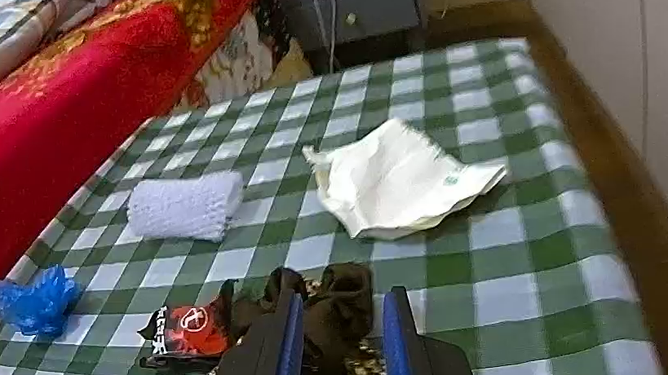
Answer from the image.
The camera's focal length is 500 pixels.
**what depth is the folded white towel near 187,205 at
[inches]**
14.6 in

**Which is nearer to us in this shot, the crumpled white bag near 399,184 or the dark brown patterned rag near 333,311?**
The dark brown patterned rag

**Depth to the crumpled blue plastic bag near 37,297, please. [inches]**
12.5 in

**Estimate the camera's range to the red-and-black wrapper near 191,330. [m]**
0.267 m

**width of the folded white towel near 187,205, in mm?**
47 mm

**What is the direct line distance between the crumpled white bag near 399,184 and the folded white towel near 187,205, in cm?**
16.1 cm

